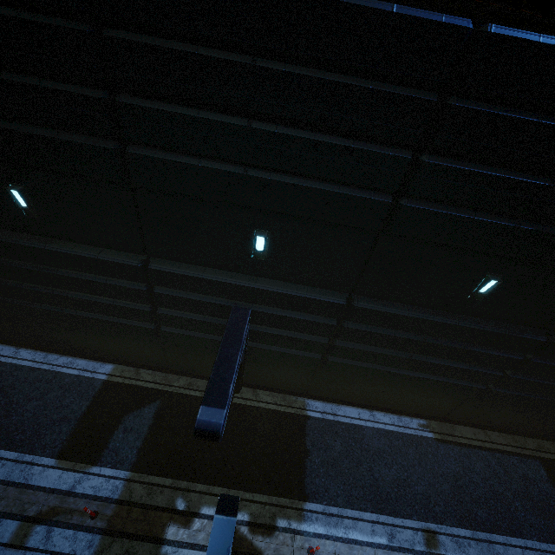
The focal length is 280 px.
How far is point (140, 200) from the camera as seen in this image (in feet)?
22.3

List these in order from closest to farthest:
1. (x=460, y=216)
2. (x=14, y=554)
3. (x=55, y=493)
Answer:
1. (x=460, y=216)
2. (x=14, y=554)
3. (x=55, y=493)

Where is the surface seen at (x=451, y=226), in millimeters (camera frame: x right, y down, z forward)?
(3862, -1127, 6164)

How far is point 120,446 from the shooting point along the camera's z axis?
31.2 ft

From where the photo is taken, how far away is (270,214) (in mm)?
6676

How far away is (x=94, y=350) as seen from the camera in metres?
11.5

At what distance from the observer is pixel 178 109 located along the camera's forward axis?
528 centimetres

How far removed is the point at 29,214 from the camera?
7410 millimetres

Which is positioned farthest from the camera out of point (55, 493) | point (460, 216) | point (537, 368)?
point (537, 368)

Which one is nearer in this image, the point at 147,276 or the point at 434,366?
the point at 147,276

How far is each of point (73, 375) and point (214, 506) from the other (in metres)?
7.34

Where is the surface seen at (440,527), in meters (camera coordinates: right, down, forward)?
(5.40, 8.27, 9.17)

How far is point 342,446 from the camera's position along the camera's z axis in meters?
10.6

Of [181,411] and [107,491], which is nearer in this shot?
[107,491]

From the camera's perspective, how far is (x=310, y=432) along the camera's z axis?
10812 millimetres

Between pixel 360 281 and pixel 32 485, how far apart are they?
11.6m

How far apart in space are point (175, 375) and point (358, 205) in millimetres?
10058

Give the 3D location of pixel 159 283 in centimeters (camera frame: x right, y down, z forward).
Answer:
(-352, 17, 825)

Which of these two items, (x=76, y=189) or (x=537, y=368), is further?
(x=537, y=368)

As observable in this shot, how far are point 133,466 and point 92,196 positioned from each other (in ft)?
28.1

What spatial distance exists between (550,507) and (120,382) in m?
16.8

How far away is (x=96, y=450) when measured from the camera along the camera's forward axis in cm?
933

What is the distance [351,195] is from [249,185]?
222cm
